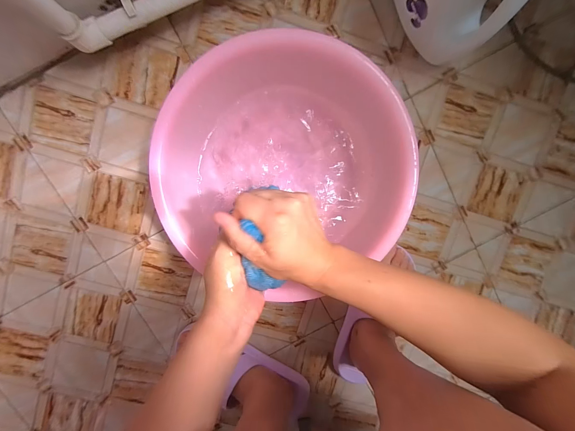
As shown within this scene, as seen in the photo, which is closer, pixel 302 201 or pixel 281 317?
pixel 302 201

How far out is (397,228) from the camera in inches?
13.48

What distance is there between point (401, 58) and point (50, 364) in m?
0.815

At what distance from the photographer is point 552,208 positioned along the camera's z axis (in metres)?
0.459

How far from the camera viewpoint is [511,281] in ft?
1.559

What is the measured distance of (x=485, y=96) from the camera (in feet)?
1.406

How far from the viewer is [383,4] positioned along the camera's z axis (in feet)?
1.322

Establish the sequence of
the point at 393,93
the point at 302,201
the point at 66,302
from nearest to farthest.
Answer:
the point at 302,201
the point at 393,93
the point at 66,302

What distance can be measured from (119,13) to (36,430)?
730mm

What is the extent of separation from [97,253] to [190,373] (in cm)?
32.4

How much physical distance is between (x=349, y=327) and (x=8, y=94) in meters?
0.663

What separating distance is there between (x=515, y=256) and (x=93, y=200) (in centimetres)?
75.8

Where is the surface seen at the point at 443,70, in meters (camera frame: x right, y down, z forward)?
(0.264, -0.245, 0.425)

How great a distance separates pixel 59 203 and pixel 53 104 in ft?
0.515

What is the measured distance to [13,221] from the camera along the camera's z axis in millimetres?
417

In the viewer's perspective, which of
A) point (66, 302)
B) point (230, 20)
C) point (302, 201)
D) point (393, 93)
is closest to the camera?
point (302, 201)

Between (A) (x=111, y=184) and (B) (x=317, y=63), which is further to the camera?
(A) (x=111, y=184)

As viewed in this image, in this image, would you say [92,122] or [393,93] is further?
[92,122]

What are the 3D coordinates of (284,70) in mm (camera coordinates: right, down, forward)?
(-4, -197, 343)

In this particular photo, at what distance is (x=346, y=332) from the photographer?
457 mm

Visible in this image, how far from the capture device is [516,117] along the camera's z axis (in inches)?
17.16

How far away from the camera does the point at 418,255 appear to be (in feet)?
1.525

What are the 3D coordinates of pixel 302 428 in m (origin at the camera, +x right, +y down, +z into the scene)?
(0.029, 0.403, 0.476)
